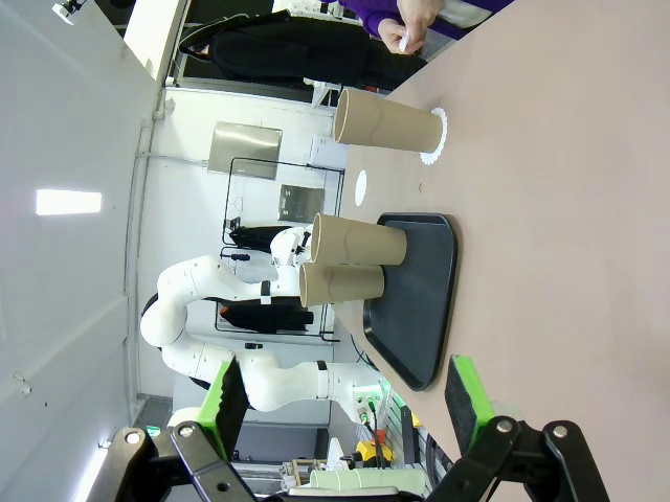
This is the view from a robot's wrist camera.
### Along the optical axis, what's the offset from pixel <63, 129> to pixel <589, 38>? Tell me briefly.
Roughly -5.5ft.

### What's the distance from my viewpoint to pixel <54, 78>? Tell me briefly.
About 5.4ft from the camera.

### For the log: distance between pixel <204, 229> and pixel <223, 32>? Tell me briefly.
Roughly 8.1ft in a straight line.

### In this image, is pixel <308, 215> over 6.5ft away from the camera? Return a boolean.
True

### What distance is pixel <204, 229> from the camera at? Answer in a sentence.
I'd estimate 13.2ft.

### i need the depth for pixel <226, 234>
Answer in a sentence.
I'd estimate 13.4ft.

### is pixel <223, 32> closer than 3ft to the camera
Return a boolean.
False

